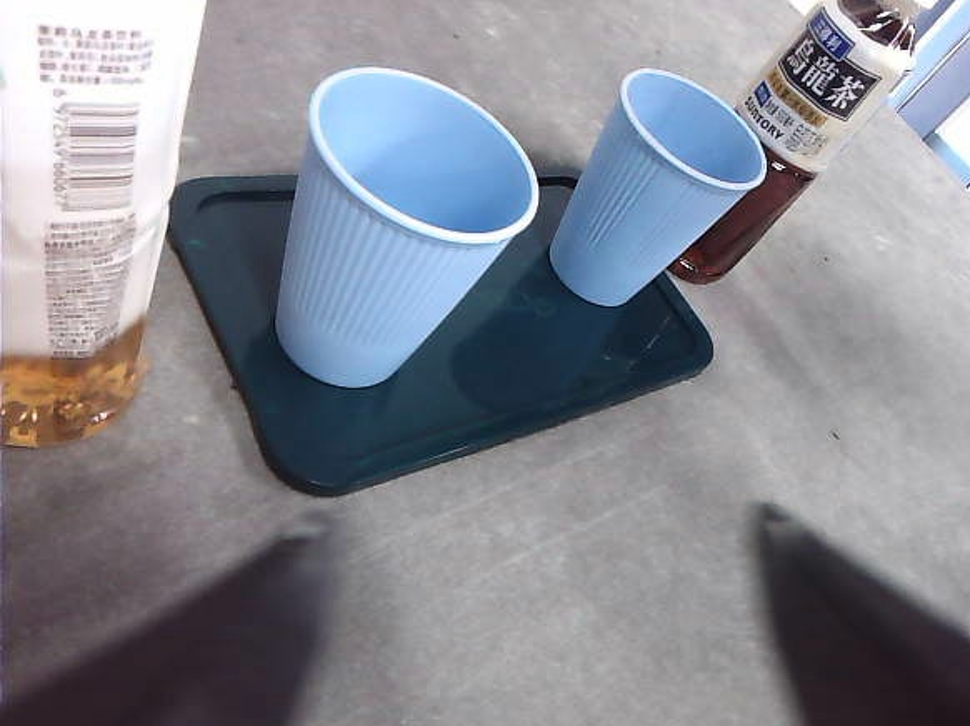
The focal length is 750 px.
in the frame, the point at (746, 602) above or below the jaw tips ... below
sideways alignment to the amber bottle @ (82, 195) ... left: 116mm
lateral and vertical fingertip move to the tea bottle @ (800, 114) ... right: 139mm, up: 45mm
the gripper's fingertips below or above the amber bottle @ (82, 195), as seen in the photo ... below
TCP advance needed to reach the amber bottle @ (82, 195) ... 85mm
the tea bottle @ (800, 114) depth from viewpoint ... 418mm
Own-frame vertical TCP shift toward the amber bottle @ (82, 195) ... up
